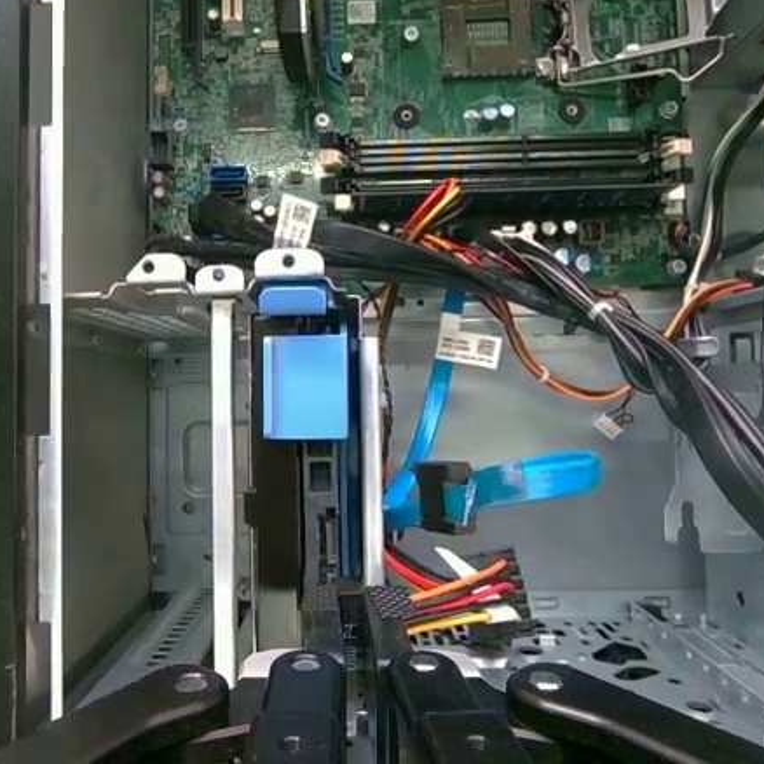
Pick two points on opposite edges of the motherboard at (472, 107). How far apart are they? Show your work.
Real size ≈ 24.2 cm
Edge pixels: (152, 107), (682, 107)
Size in pixels = 682 - 152 = 530 px
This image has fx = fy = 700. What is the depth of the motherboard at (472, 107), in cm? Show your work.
Depth = focal length × real size / size in pixels = 700 × 24.2 / 530 = 32.0 cm
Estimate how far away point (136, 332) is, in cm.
28.0
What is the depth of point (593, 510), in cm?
32.0
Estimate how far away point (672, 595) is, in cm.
31.4
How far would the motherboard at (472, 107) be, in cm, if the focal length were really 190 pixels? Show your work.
Depth = focal length × real size / size in pixels = 190 × 24.2 / 530 = 8.7 cm
